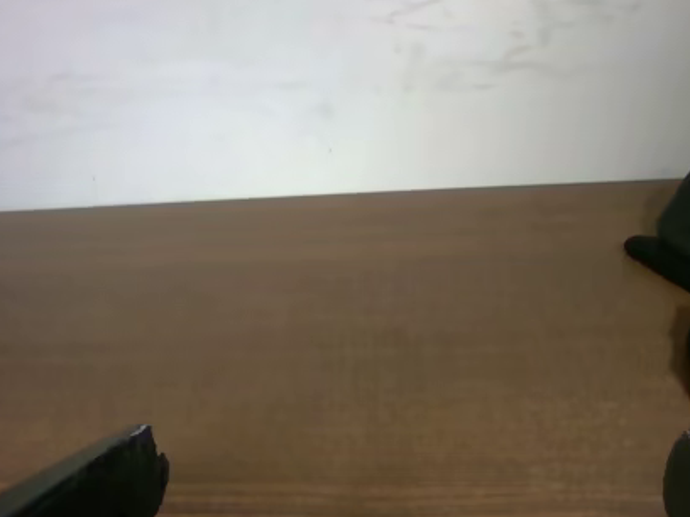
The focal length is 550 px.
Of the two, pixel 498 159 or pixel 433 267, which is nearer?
pixel 433 267

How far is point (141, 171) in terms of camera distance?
2.142 feet

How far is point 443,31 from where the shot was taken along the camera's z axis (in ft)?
1.773

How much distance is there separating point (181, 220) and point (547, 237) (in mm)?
384

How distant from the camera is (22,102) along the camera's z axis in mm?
626

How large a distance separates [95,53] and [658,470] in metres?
0.618

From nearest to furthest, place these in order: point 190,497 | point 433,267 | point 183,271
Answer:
point 190,497 < point 433,267 < point 183,271

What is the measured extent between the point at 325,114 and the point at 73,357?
1.100 feet

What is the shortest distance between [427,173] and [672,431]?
39.1 centimetres

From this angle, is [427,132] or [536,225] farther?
[427,132]

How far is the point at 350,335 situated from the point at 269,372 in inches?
2.52

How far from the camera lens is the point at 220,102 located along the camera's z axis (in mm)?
602

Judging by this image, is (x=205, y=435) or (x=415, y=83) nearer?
(x=205, y=435)

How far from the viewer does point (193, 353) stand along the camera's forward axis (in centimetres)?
41.1

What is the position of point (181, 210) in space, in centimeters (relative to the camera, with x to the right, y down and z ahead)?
(-18.0, -5.4, 64.1)

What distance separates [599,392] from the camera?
0.324m

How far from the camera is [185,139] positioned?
627 mm

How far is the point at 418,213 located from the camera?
0.574 metres

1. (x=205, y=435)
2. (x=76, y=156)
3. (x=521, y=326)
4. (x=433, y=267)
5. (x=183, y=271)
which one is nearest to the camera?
(x=205, y=435)

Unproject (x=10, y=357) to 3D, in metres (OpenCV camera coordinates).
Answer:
(-0.243, 0.073, 0.435)

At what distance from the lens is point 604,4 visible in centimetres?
50.8

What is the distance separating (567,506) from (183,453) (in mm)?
214

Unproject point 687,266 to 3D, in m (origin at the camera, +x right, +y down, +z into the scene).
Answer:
(0.277, 0.006, 0.412)
